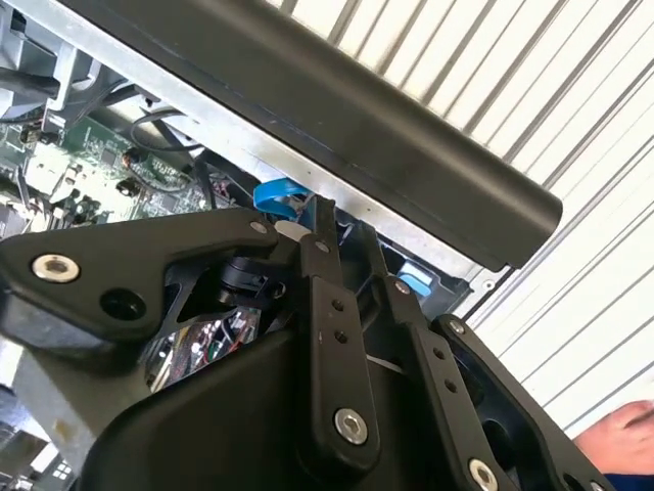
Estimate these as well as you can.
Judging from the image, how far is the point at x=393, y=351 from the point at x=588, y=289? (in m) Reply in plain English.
The segment joining the point at x=393, y=351 and the point at x=588, y=289 has a length of 0.322 meters.
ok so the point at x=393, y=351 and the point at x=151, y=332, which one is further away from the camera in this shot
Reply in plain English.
Between the point at x=393, y=351 and the point at x=151, y=332, the one lying at greater depth is the point at x=393, y=351.
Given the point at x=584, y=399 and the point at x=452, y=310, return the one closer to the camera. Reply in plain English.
Checking the point at x=584, y=399 against the point at x=452, y=310, the one with less depth is the point at x=452, y=310.
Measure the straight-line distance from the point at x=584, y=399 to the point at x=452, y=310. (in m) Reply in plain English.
The straight-line distance between the point at x=584, y=399 and the point at x=452, y=310 is 0.322 meters.
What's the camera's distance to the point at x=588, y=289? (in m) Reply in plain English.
Along the camera's viewing axis, the point at x=588, y=289 is 0.347 meters out.
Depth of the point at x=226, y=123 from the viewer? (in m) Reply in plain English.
Along the camera's viewing axis, the point at x=226, y=123 is 0.156 meters out.
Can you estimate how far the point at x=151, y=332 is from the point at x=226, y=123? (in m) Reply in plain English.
The distance from the point at x=226, y=123 to the point at x=151, y=332 is 0.108 meters.
